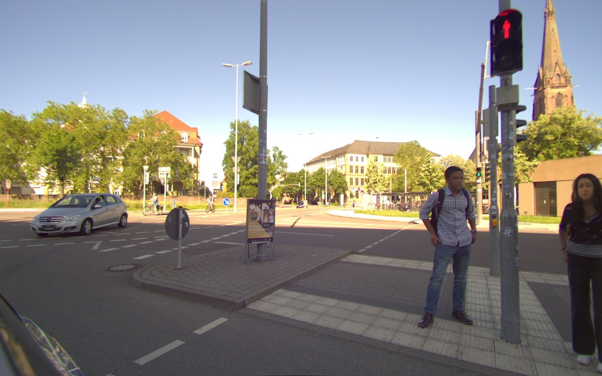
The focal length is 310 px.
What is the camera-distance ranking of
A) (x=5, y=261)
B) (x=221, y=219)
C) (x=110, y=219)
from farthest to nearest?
(x=221, y=219)
(x=110, y=219)
(x=5, y=261)

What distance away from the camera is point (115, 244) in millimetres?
9797

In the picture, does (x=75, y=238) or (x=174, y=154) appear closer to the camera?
(x=75, y=238)

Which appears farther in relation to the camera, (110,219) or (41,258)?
(110,219)

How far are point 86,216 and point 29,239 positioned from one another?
72.3 inches

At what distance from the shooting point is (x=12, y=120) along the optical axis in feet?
174

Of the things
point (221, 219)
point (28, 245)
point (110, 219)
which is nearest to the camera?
point (28, 245)

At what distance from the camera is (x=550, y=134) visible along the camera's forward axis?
215ft

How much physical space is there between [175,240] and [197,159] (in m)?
71.1

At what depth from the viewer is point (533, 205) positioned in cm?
2663

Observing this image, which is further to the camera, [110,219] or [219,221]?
[219,221]

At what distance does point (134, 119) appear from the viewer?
204ft

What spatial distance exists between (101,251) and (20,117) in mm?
65132

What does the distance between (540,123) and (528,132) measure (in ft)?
23.9

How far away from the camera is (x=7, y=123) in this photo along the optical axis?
2062 inches

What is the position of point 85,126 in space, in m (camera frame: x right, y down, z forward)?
(-39.89, -11.19, 59.08)

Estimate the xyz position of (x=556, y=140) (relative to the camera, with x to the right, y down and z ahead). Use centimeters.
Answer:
(5299, -926, 6373)

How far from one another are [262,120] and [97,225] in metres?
10.2

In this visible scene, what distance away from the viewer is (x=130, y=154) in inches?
2454

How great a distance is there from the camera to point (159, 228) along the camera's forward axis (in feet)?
47.5

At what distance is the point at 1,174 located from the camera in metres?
57.5

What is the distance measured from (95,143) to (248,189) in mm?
32402

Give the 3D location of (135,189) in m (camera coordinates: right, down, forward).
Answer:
(-32.52, 0.41, 63.34)
